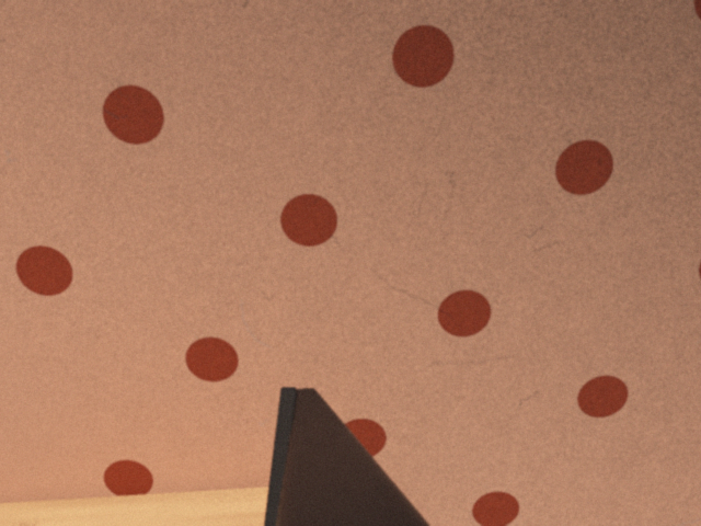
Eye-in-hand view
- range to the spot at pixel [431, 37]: 0.114 metres
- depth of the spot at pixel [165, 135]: 0.119 metres
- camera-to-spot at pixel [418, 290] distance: 0.131 metres
